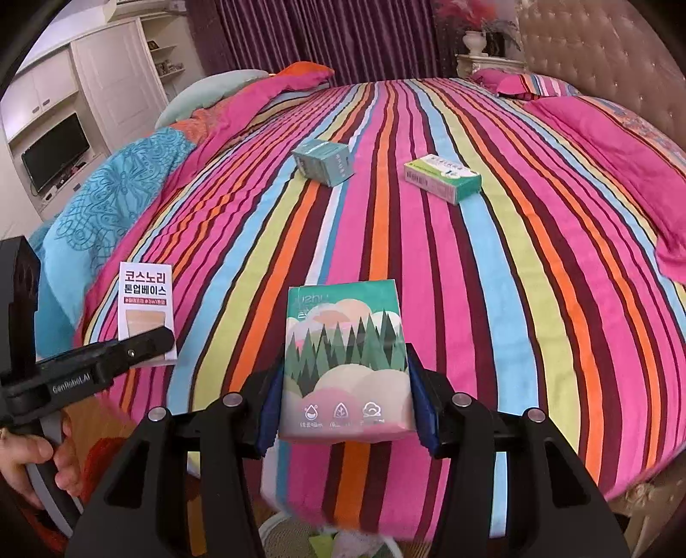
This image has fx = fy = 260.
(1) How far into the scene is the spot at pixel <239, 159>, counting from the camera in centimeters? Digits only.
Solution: 53.8
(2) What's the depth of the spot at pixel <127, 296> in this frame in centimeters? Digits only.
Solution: 14.0
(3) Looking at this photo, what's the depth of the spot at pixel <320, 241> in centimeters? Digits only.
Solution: 27.1
